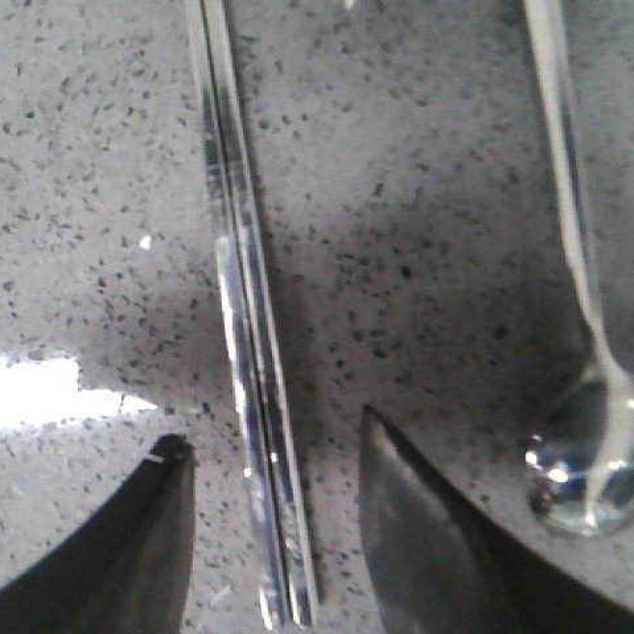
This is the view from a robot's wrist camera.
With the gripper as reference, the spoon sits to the right.
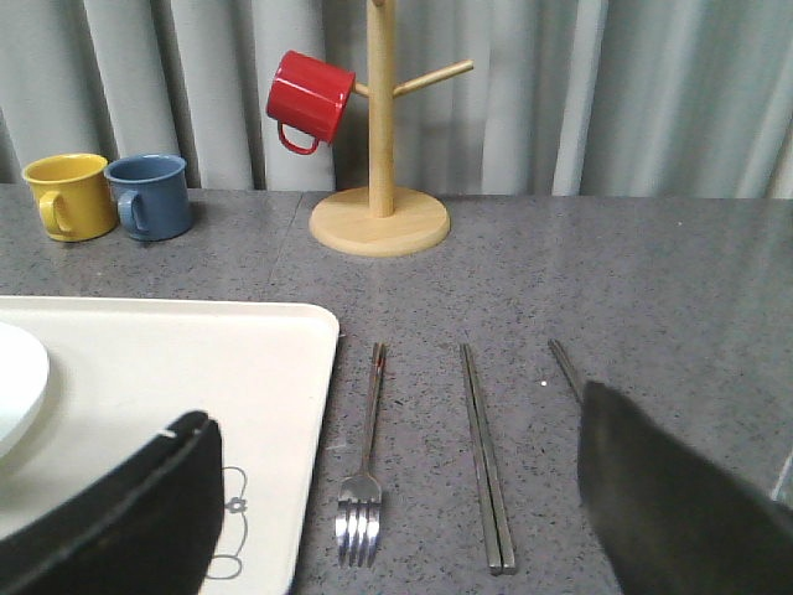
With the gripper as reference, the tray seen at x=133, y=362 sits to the left.
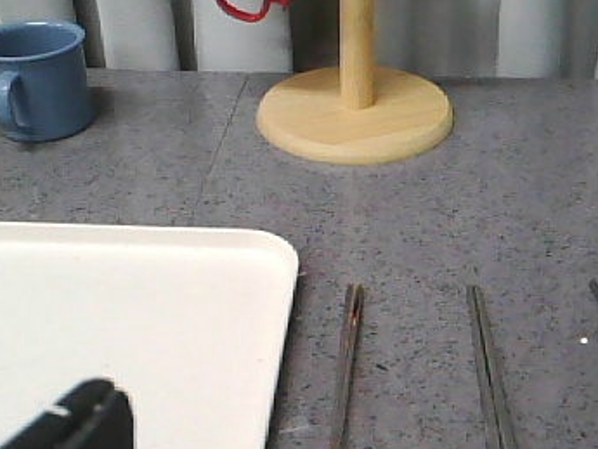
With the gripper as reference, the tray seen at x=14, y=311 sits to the left.
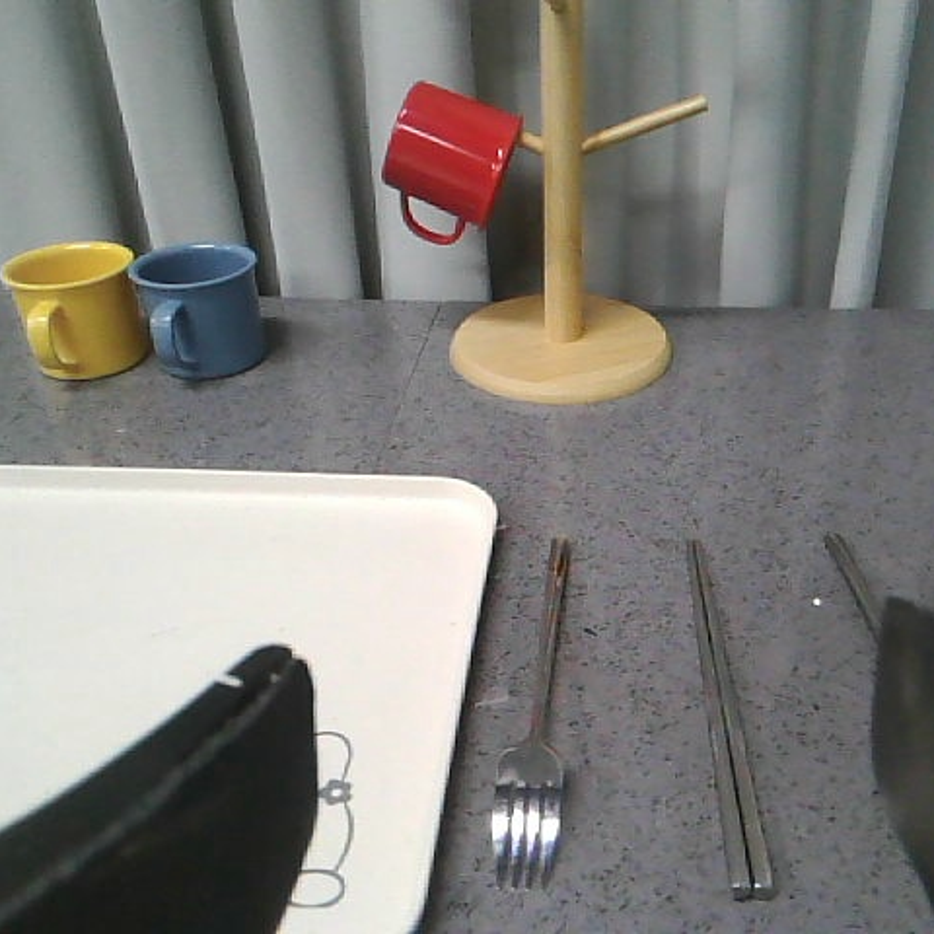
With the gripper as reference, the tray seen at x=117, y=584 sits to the left.
